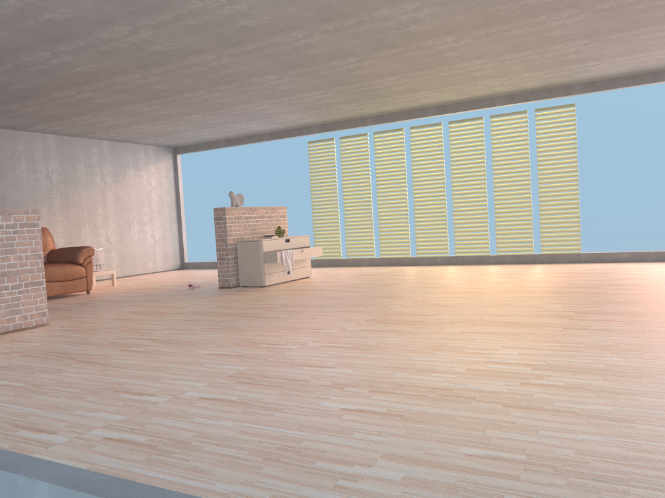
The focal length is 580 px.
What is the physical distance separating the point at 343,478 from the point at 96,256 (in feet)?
26.4

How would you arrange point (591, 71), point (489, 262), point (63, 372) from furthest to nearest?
point (489, 262), point (591, 71), point (63, 372)

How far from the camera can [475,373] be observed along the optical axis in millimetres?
2825

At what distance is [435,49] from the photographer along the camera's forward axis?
586 centimetres

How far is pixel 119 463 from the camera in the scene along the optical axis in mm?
1975

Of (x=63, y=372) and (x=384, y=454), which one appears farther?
(x=63, y=372)

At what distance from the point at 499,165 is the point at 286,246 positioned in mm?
3409

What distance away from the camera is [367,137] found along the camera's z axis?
31.4 feet

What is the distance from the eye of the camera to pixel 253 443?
2.08 meters

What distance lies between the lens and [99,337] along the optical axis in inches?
175

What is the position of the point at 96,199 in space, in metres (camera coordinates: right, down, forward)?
(-4.11, -0.86, 10.02)

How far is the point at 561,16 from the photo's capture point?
16.7 feet

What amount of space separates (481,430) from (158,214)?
1009 cm

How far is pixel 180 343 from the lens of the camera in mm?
4021

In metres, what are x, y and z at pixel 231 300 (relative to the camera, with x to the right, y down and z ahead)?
(-1.09, 0.56, 6.22)

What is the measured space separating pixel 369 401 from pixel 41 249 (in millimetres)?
3943

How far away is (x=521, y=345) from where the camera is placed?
10.9 feet

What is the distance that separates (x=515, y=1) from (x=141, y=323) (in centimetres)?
412

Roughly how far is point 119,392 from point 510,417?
186 cm

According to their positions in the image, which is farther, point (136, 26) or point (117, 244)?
point (117, 244)

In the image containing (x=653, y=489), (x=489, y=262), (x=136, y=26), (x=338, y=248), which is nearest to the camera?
(x=653, y=489)

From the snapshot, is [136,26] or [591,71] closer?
[136,26]

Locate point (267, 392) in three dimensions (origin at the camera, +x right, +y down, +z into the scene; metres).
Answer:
(-0.31, 0.68, 2.71)
